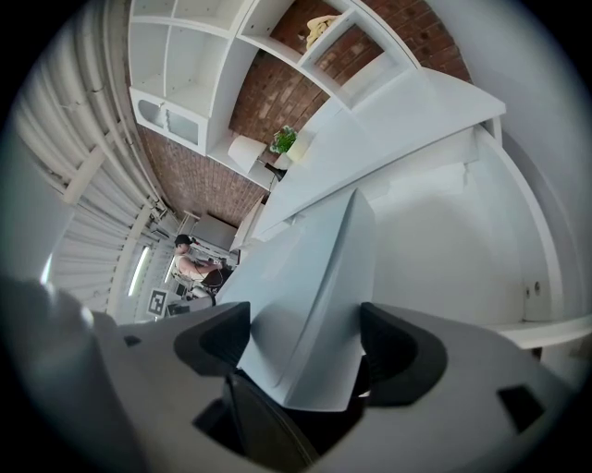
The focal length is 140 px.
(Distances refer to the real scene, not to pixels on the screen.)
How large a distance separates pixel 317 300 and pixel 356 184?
0.317 metres

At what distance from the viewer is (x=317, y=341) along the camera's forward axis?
0.060m

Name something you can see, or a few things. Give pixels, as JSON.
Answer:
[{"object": "panel", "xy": [314, 297]}]

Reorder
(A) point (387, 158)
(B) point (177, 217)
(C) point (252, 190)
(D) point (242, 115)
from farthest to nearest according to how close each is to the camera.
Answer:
1. (B) point (177, 217)
2. (C) point (252, 190)
3. (D) point (242, 115)
4. (A) point (387, 158)

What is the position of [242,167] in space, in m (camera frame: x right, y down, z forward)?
(-0.361, -0.422, 0.769)

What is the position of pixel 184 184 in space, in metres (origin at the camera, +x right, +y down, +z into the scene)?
(-1.805, -0.804, 1.707)

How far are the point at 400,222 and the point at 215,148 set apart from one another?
1083 mm

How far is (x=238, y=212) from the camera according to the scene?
2.138 metres

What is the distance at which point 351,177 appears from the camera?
0.850 ft

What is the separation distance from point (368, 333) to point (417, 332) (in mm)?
34

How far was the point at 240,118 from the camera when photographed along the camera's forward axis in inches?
29.43

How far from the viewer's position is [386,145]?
0.204 m

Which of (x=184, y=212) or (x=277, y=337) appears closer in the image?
(x=277, y=337)

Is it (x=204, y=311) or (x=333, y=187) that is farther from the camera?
(x=333, y=187)

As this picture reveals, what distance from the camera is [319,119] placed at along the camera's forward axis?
0.614 m

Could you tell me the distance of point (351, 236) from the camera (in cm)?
9.7

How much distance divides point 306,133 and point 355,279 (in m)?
0.881

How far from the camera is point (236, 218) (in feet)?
7.894
